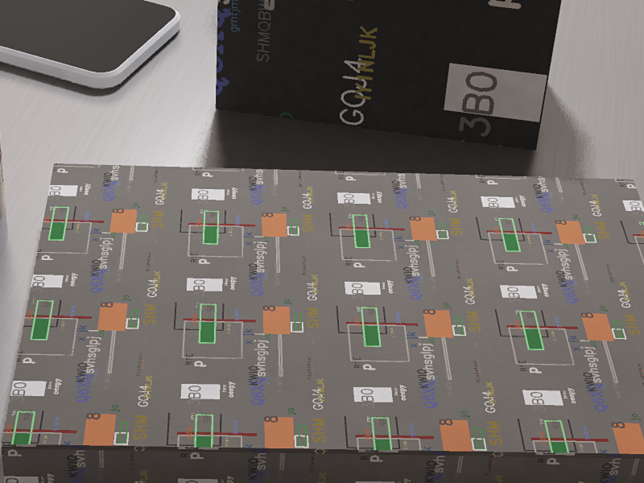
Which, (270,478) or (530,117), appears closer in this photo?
(270,478)

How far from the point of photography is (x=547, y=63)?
24.28 inches

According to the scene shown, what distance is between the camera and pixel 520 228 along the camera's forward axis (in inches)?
22.12

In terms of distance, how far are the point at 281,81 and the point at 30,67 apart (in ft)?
0.377

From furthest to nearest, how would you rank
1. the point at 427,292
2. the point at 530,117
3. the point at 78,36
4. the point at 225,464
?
the point at 78,36, the point at 530,117, the point at 427,292, the point at 225,464

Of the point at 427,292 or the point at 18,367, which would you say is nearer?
the point at 18,367

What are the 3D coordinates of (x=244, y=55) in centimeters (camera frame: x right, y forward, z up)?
(-3.2, 63.5, 7.8)

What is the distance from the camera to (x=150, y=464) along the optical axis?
0.462 meters

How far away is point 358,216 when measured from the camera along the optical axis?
56.2 cm

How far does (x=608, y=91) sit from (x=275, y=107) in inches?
6.09

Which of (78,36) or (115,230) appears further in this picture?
(78,36)

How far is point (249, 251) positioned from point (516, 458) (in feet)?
0.425

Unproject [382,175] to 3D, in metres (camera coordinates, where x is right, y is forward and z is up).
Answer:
(0.023, 0.585, 0.025)

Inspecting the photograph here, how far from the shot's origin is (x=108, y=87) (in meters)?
0.660

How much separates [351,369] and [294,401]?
0.024 metres

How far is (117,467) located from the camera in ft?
1.516

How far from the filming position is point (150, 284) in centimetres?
52.2

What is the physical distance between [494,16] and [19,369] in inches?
9.65

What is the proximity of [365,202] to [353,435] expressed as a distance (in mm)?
126

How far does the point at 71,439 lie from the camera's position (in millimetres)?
459

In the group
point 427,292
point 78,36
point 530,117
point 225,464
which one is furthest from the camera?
point 78,36

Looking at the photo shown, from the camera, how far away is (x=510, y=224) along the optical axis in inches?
22.19

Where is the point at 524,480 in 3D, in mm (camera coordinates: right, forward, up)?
(63, 472, -74)
